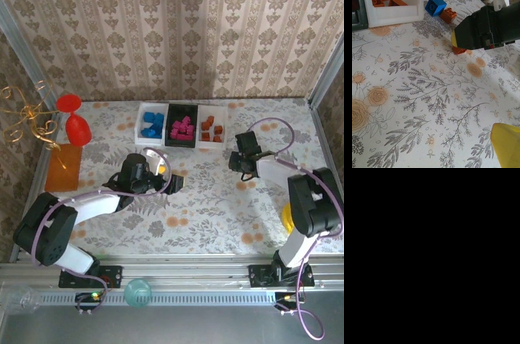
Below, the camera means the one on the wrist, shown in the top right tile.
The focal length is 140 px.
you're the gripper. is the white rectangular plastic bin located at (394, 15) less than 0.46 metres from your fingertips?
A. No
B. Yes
B.
